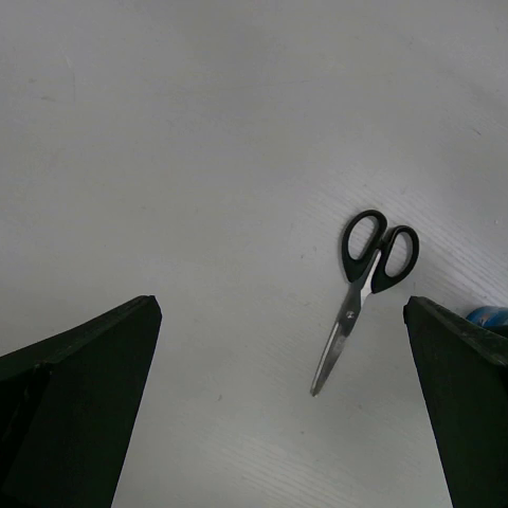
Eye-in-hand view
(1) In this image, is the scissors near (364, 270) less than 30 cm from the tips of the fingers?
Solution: Yep
